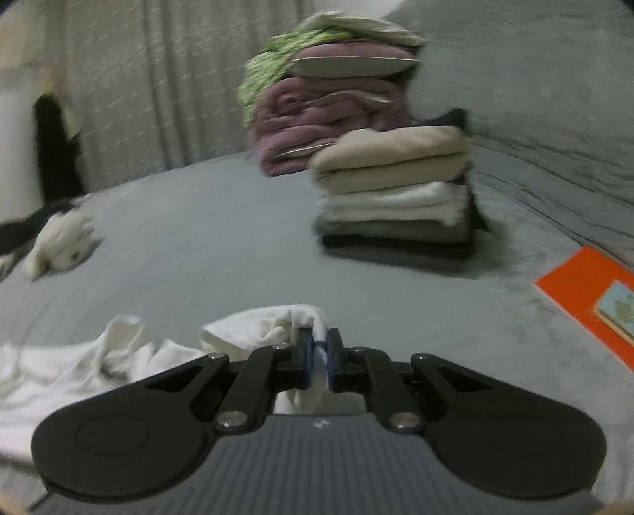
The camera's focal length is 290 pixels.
Query: Depth reading at the surface at x=205, y=143 (millimetres)? Number only.
Result: 2072
Query: Distance from camera to the surface at x=66, y=283 minus distance to the surface at x=546, y=352: what is it (millimetres)? Number only.
Result: 255
Query: how far the surface at x=66, y=283 from the surface at x=547, y=231
Measure in millimetres. Number only.
Result: 898
Query: In this picture, how far from the camera is the surface at x=393, y=229 (millimetres)? Number only.
Result: 344
Query: Pick the nearer of the surface at x=547, y=231 and the surface at x=228, y=38.
Result: surface at x=547, y=231
